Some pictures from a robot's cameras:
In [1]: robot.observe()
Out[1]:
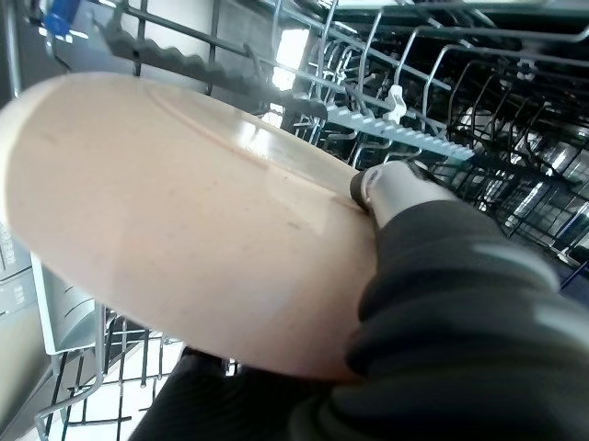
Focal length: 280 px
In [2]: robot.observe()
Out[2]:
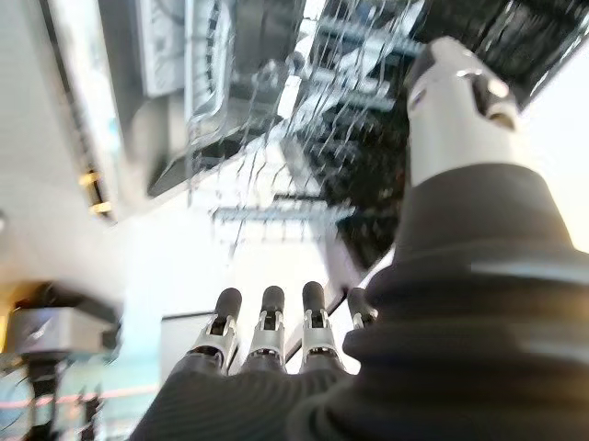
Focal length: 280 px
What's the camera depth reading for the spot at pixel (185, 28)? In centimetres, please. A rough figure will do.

34 centimetres

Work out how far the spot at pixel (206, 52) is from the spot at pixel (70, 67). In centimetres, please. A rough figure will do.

16 centimetres

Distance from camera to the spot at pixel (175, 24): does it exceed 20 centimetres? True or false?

true

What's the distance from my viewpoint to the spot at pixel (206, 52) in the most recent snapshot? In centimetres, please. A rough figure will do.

36 centimetres

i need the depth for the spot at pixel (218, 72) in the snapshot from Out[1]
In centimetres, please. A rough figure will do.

12 centimetres

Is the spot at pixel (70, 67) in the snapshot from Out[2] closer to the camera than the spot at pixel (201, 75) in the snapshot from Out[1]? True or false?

false

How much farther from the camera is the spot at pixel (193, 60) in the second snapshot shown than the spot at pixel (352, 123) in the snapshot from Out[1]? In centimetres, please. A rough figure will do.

18 centimetres

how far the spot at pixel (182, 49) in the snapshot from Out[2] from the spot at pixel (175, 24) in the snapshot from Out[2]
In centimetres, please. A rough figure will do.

3 centimetres

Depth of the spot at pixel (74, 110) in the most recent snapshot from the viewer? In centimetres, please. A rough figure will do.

38 centimetres

